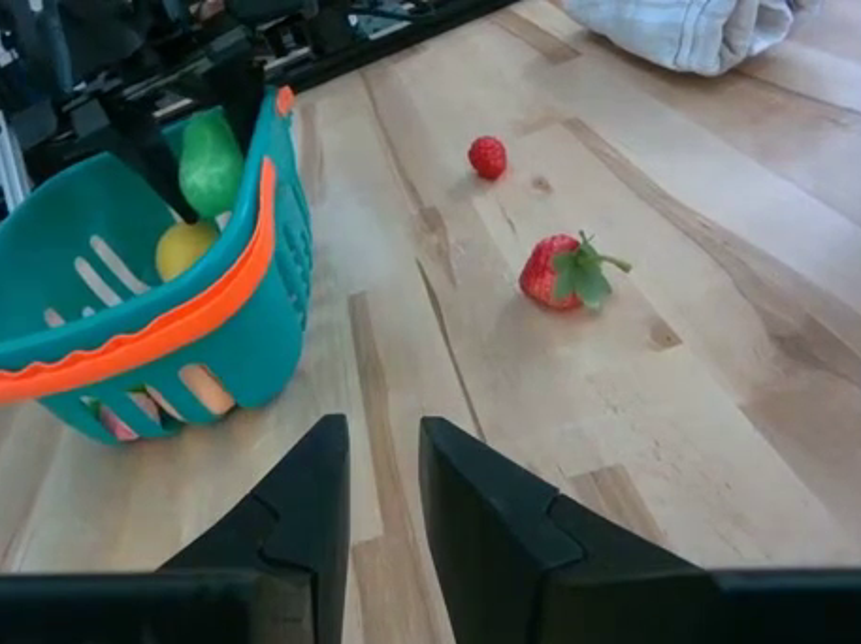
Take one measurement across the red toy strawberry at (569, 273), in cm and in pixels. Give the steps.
Real size: about 3.7 cm
Edges: (533, 249), (603, 297)
Size in the image = sqrt((603 - 533)^2 + (297 - 249)^2) = 85 px
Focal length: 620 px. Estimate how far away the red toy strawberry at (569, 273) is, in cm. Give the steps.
Depth = focal length * real size / size in the image = 620 * 3.7 / 85 = 27.0 cm
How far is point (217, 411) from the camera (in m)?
0.293
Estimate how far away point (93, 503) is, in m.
0.301
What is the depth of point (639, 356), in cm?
24.8
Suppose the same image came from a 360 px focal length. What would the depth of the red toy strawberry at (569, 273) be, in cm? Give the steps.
Depth = focal length * real size / size in the image = 360 * 3.7 / 85 = 15.7 cm
